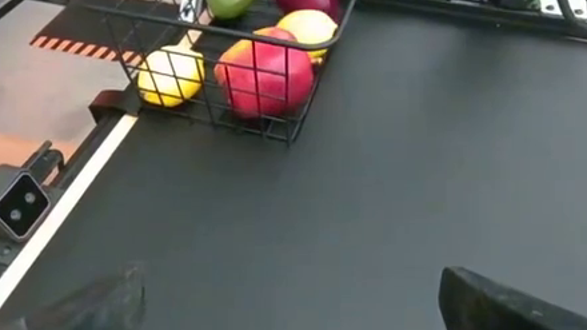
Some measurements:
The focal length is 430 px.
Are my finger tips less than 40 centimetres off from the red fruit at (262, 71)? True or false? True.
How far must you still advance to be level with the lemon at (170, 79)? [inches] 13.4 inches.
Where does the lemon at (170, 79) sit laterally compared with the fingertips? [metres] 0.098 metres to the left.
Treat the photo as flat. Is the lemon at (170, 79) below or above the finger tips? Above.
